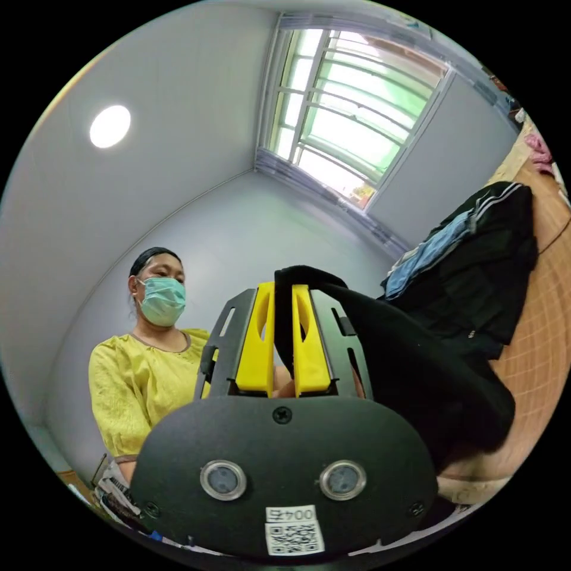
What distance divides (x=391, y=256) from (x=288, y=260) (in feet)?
7.481

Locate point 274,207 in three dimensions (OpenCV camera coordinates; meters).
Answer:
(-0.200, -1.615, 3.022)

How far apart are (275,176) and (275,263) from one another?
2465 mm

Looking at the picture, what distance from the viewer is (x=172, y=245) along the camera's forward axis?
229.6cm

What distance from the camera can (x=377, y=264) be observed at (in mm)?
2920

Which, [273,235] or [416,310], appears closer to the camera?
[416,310]

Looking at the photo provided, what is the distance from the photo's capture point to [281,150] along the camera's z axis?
2.947m

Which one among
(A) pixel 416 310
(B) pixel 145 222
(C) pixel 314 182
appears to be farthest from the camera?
(C) pixel 314 182

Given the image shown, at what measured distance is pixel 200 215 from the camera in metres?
2.649

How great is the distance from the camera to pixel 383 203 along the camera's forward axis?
2498mm

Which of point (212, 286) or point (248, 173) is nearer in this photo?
point (212, 286)

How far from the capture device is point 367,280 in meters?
2.709

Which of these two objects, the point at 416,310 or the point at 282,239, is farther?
the point at 282,239

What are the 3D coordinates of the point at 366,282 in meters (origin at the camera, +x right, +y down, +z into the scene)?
(1.443, -0.133, 2.688)

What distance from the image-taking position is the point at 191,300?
2.019 m

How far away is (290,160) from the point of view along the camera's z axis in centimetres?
301.4

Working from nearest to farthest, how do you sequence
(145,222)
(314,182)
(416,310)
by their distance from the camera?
1. (416,310)
2. (145,222)
3. (314,182)

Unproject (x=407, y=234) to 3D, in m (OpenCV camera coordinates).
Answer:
(2.377, -1.073, 2.559)

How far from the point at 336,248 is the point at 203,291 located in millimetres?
2328

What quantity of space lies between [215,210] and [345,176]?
264.0 centimetres

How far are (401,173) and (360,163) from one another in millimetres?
856

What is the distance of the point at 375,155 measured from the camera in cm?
209.9

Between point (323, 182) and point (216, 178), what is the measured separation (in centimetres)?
225.0
